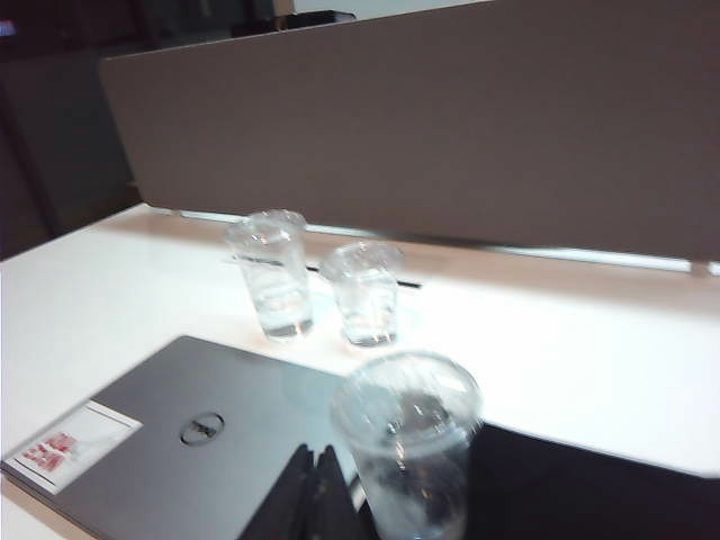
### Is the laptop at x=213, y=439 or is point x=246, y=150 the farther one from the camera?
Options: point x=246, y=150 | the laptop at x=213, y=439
point x=246, y=150

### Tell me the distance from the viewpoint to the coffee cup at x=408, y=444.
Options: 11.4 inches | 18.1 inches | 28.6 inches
11.4 inches

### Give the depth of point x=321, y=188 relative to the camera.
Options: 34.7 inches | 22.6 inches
34.7 inches

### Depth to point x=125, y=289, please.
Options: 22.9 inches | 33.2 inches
33.2 inches

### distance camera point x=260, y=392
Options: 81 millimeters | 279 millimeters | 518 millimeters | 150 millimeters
518 millimeters

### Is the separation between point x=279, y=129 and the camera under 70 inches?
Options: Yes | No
Yes

